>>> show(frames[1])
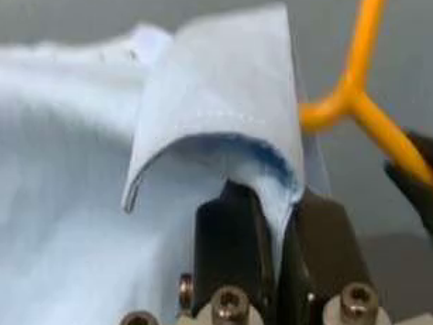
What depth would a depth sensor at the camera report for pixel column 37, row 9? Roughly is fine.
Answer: 52cm
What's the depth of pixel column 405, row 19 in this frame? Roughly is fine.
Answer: 60cm
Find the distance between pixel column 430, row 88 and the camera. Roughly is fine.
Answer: 64cm
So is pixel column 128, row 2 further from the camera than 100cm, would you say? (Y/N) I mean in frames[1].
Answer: N
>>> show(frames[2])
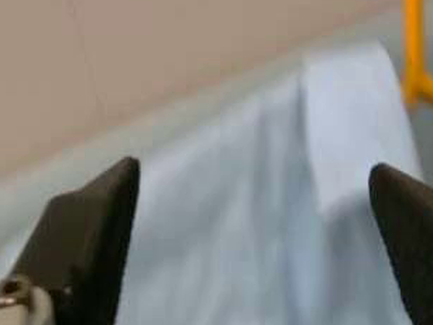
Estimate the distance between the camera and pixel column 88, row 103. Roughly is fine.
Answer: 65cm
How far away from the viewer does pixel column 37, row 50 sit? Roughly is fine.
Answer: 62cm
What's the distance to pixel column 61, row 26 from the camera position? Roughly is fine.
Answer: 62cm
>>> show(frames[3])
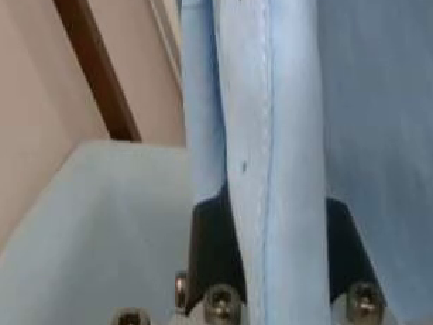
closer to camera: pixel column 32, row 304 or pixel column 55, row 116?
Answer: pixel column 32, row 304
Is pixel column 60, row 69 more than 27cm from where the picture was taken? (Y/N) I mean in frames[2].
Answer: Y
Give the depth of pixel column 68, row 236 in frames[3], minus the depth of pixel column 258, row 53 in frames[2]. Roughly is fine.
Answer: -12cm
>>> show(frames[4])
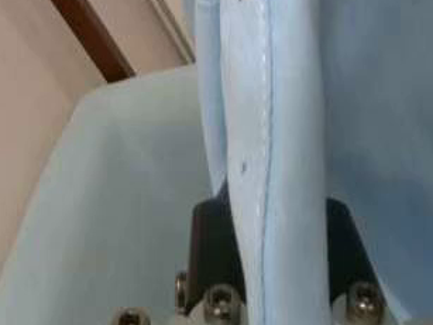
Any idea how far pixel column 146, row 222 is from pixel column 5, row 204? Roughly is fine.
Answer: 20cm
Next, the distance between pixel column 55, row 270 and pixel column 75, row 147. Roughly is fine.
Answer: 17cm
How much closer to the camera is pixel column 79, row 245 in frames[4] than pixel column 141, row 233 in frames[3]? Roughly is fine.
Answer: 10cm
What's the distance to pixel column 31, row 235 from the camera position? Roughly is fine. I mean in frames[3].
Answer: 60cm
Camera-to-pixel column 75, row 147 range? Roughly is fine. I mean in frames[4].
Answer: 68cm
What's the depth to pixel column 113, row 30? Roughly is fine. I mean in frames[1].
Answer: 54cm
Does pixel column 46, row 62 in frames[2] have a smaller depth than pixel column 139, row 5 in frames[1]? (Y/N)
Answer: N
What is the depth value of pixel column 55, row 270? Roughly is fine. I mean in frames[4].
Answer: 56cm
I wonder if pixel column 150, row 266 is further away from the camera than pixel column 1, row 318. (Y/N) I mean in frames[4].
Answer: Y
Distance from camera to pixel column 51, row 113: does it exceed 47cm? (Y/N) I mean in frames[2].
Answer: Y
